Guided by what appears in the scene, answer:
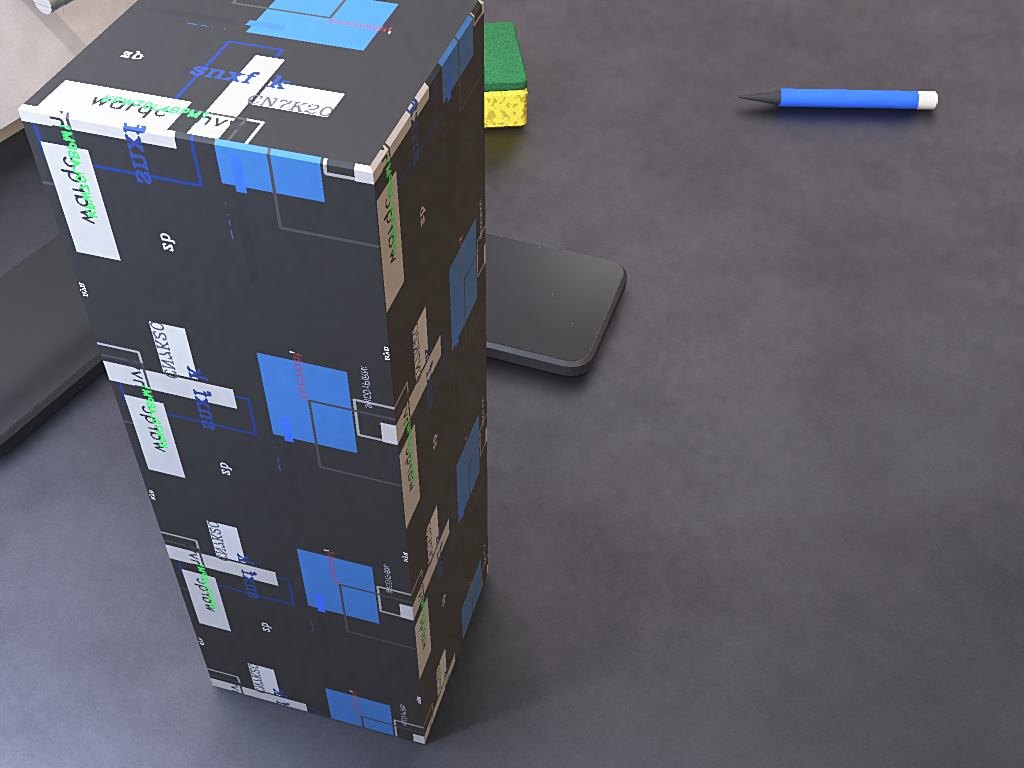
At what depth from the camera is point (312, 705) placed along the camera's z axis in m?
0.347

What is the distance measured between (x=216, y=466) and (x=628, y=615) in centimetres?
16.2

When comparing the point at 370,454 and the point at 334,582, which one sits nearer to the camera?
the point at 370,454

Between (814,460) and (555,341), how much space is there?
0.111 meters

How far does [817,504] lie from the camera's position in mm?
412

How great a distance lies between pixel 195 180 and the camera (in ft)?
0.692

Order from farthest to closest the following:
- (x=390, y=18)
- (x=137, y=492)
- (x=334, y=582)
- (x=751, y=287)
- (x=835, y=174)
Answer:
1. (x=835, y=174)
2. (x=751, y=287)
3. (x=137, y=492)
4. (x=334, y=582)
5. (x=390, y=18)

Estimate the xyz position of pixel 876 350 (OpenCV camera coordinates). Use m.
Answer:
(0.150, -0.014, 0.469)

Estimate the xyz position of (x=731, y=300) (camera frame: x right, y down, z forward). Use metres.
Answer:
(0.094, -0.036, 0.490)

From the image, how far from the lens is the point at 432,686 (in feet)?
1.108

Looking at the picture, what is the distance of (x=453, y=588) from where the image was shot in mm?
338

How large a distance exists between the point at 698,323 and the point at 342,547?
24.0 cm

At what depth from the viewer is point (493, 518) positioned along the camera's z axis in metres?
0.406

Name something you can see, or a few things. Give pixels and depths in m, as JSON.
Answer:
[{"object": "box", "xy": [293, 325], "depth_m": 0.231}]

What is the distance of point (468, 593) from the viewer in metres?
0.363

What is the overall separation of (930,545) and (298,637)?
0.221m

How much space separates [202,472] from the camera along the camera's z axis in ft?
0.908

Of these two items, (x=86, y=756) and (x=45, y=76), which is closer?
(x=86, y=756)
